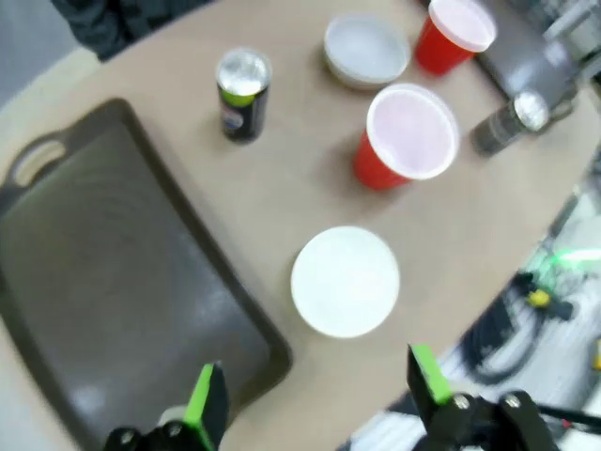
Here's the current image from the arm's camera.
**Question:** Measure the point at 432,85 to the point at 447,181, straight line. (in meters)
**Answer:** roughly 0.149 meters

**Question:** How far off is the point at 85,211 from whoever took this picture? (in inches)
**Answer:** roughly 13.0 inches

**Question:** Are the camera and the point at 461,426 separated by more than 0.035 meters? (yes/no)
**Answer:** yes

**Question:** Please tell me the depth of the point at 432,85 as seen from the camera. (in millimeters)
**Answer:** roughly 442 millimeters

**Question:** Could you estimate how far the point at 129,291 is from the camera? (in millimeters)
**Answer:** roughly 334 millimeters

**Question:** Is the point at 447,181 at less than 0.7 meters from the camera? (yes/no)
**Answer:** yes

